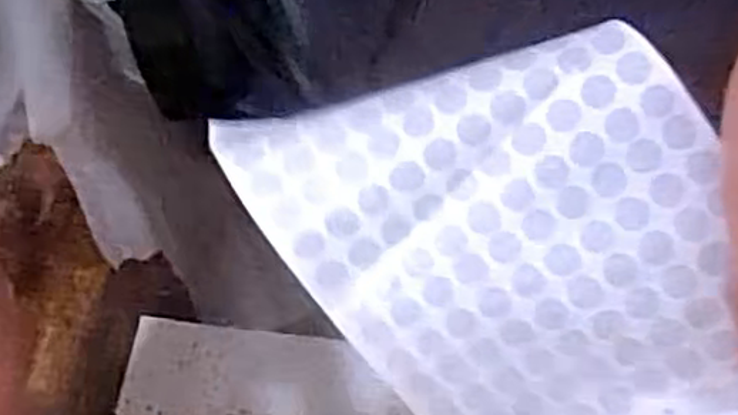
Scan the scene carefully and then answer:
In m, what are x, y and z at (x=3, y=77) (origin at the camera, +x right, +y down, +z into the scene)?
(-0.191, -0.068, 0.499)

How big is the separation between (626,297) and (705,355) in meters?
0.03

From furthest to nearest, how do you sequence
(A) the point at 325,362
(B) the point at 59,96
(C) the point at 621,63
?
(B) the point at 59,96, (A) the point at 325,362, (C) the point at 621,63

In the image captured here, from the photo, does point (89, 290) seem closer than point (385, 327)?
No

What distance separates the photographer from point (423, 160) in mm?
280

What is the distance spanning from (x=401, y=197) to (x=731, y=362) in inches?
4.19

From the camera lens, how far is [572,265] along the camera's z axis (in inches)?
10.86

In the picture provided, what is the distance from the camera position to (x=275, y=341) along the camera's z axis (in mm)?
422

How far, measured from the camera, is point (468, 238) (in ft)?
0.93

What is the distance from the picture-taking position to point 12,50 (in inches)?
19.97

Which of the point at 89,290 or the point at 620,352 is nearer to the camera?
the point at 620,352

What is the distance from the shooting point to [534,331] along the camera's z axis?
28.3 cm

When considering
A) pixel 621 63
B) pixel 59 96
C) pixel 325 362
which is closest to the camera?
pixel 621 63

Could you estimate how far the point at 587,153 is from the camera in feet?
0.90

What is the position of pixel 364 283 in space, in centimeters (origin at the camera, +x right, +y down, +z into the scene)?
(-0.2, 2.3, 28.8)

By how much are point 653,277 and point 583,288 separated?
0.02 m

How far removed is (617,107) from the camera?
27.4 cm

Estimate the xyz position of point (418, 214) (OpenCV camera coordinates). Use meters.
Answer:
(0.015, 0.002, 0.286)

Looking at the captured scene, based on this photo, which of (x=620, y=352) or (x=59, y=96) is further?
(x=59, y=96)

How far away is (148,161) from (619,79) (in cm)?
26.4

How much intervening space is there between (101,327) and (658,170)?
0.27 m

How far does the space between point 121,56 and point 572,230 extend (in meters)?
0.29

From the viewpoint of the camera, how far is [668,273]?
272 mm
